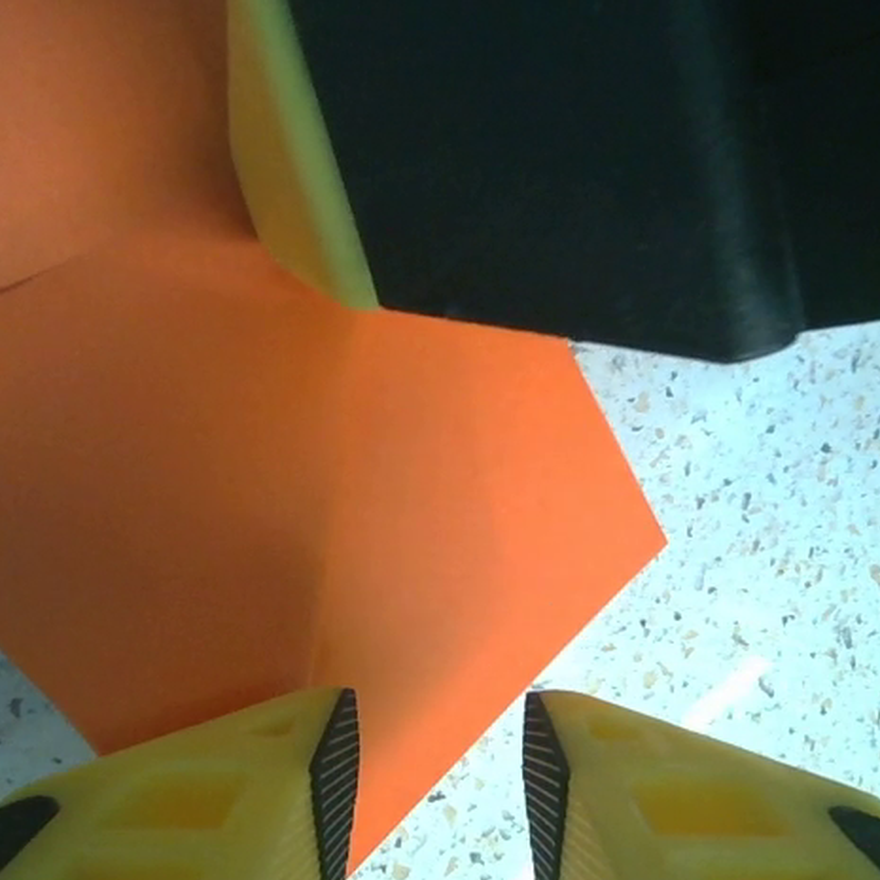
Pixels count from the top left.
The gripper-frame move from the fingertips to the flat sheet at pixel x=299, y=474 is 1 inch to the left, 1 inch up and 1 inch forward.
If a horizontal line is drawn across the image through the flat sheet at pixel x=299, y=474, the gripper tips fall below it.
